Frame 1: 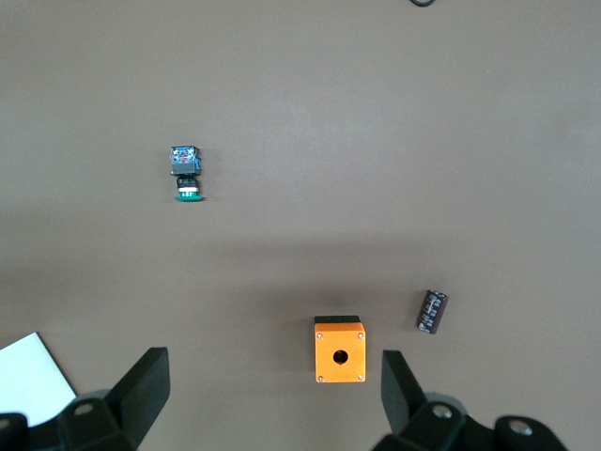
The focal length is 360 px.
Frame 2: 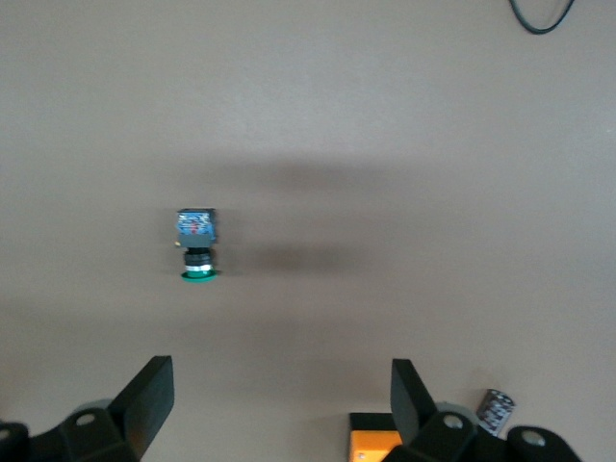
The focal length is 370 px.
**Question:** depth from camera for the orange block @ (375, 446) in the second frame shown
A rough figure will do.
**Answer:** 44 cm or so.

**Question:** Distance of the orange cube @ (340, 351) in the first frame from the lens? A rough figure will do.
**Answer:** About 54 cm.

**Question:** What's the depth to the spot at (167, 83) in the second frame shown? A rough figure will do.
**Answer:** That's 38 cm.

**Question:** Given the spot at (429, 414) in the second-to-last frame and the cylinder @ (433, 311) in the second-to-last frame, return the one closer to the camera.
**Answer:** Looks like the spot at (429, 414) in the second-to-last frame.

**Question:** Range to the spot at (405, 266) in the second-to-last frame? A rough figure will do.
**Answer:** The spot at (405, 266) in the second-to-last frame sits about 57 cm away.

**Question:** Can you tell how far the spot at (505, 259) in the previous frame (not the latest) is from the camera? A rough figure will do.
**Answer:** Around 57 cm.

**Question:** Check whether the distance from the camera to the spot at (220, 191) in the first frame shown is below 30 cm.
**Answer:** No.

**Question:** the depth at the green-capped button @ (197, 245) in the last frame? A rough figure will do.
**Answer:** That's 40 cm.

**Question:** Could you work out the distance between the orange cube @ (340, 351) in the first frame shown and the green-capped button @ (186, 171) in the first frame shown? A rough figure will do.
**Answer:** roughly 35 cm

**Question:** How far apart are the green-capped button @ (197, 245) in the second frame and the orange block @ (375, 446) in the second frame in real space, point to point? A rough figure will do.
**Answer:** I'd say 31 cm.

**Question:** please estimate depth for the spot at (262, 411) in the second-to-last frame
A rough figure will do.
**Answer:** 60 cm, roughly.

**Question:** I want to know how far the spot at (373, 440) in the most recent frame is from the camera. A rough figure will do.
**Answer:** Roughly 44 cm.

